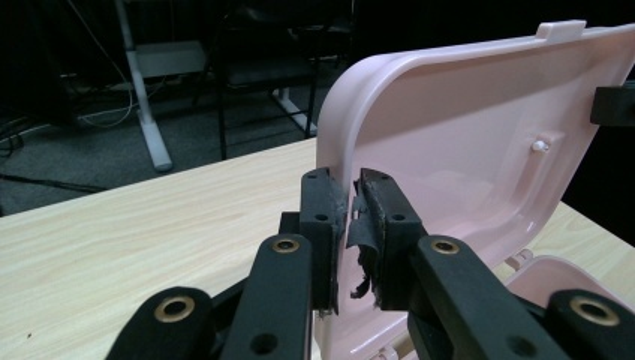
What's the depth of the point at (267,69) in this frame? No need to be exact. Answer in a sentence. The depth is 1.3 m.
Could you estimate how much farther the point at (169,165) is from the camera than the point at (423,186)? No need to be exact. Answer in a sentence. It's 1.2 m farther away.
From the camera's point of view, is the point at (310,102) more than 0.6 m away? yes
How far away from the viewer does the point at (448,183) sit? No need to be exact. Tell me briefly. Maybe 0.2 m.
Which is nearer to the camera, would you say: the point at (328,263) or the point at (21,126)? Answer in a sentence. I'd say the point at (328,263).
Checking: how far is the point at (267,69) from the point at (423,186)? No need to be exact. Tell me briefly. Roughly 1.2 m in a straight line.
